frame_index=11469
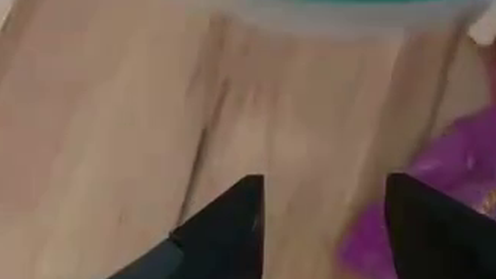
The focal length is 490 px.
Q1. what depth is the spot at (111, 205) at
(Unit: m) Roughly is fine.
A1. 0.18 m or so.

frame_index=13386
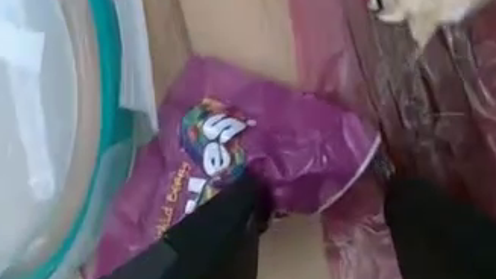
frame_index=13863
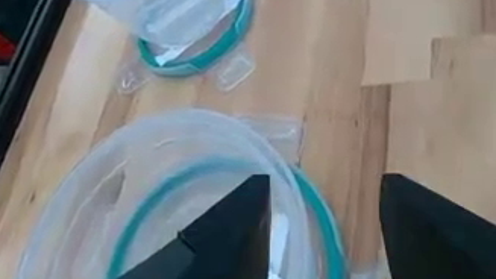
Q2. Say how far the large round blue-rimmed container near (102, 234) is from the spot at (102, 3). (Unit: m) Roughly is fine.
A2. Around 0.17 m.

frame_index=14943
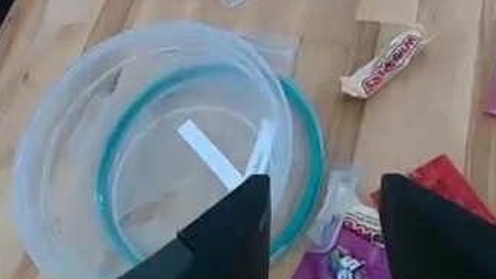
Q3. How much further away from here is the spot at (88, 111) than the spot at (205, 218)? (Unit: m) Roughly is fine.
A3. 0.32 m behind.

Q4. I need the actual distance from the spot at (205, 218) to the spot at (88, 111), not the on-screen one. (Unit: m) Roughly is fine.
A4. Straight line: 0.35 m.

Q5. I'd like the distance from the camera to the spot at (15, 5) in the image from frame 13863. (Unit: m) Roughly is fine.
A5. About 1.72 m.

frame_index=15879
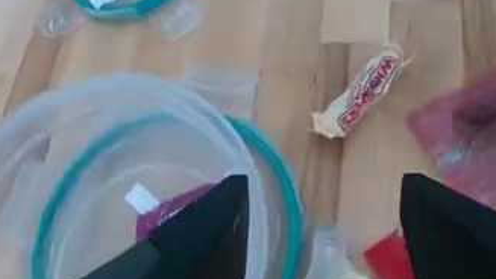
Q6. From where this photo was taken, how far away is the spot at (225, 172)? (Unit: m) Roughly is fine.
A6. Its depth is about 0.30 m.

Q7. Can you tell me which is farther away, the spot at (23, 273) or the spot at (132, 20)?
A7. It would be the spot at (132, 20).

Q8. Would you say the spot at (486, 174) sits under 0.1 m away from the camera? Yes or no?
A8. No

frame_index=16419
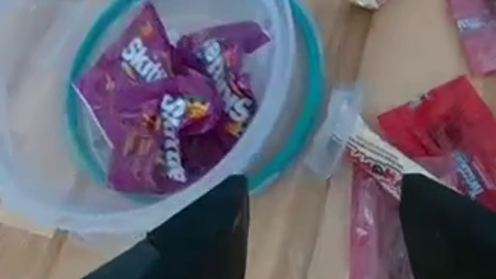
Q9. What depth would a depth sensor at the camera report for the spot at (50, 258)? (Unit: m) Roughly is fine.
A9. Looks like 0.31 m.

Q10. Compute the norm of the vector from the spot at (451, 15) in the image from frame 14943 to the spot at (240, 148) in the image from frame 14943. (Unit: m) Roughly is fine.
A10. The distance is about 0.18 m.

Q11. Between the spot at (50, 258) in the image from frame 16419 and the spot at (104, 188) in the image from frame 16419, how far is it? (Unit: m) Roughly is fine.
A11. Roughly 0.05 m.

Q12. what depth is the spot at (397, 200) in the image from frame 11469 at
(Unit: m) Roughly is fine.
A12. I'd estimate 0.10 m.

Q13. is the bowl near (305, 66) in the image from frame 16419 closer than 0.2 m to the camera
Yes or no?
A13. No

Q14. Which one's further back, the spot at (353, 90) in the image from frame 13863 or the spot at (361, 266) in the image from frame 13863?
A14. The spot at (353, 90) in the image from frame 13863, by depth.

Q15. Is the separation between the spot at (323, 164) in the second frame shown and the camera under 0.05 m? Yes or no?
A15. No

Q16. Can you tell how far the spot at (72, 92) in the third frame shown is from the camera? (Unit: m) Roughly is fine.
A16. Around 0.46 m.

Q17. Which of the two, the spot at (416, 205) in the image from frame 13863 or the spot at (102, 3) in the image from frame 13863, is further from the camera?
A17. The spot at (102, 3) in the image from frame 13863.

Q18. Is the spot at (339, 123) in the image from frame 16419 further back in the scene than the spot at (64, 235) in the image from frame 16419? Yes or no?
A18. No

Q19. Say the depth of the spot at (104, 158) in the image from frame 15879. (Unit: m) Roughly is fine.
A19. That's 0.33 m.

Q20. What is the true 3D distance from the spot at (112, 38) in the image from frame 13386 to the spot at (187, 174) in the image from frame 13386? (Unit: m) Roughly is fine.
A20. It's about 0.05 m.

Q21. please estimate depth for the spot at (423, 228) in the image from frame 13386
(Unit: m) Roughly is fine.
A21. The camera is 0.09 m from the spot at (423, 228) in the image from frame 13386.

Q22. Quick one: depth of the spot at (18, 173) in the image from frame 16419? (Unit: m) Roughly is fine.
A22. 0.27 m.

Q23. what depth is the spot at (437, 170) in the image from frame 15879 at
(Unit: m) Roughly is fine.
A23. Approximately 0.27 m.

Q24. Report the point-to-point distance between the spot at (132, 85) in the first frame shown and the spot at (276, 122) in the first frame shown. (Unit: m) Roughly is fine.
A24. That's roughly 0.06 m.

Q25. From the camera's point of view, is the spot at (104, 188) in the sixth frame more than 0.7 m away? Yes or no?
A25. No

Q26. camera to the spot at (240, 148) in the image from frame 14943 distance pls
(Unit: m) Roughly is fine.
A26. I'd estimate 0.36 m.

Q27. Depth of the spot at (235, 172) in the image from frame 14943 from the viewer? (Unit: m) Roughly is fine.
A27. Around 0.35 m.

